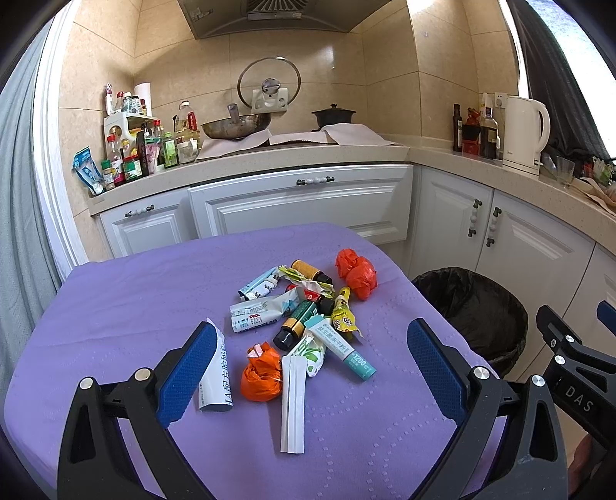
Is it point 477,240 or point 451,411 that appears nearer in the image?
point 451,411

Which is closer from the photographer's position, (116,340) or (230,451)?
(230,451)

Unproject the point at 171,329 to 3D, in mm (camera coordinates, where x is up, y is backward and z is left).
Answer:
(-99, -278, 194)

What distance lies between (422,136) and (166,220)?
41.73 inches

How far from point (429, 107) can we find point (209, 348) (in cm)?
113.2

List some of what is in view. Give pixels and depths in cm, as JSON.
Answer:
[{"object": "flat white sleeve", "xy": [293, 404], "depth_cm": 17.4}, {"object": "yellow crumpled wrapper", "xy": [342, 314], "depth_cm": 26.1}, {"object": "teal-ended white carton", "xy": [340, 346], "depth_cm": 22.4}, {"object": "purple cloth-covered table", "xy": [115, 308], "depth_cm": 30.9}]

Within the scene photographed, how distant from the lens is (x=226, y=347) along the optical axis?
0.837 ft

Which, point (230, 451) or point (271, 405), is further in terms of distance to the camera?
point (271, 405)

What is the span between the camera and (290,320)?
0.870 feet

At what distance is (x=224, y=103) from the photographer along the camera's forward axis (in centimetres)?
98.6

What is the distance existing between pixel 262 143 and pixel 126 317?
65.2cm

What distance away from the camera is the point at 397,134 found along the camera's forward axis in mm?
998

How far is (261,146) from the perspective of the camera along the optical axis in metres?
0.735

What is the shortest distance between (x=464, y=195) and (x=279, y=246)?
58.5 centimetres

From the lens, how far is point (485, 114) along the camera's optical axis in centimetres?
64.4

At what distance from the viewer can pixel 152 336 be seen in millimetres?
262

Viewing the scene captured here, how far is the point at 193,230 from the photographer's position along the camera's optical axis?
28.16 inches

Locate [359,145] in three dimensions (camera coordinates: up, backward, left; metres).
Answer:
(0.381, -0.725, -0.163)
